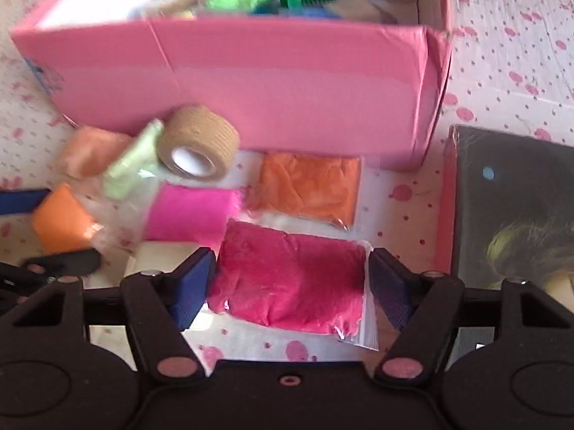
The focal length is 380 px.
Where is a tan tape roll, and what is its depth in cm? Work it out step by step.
Pixel: (199, 144)
Endpoints: (164, 127), (232, 161)
Size in pixels = sqrt((232 - 164)**2 + (161 - 127)**2) = 76 px
True size ~ 4.6 cm
Depth = focal length * true size / size in pixels = 380 * 4.6 / 76 = 23.0 cm
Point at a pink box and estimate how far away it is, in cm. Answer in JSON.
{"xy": [318, 86], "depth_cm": 18.7}
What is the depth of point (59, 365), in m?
0.05
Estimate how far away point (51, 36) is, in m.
0.19
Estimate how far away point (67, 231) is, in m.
0.21
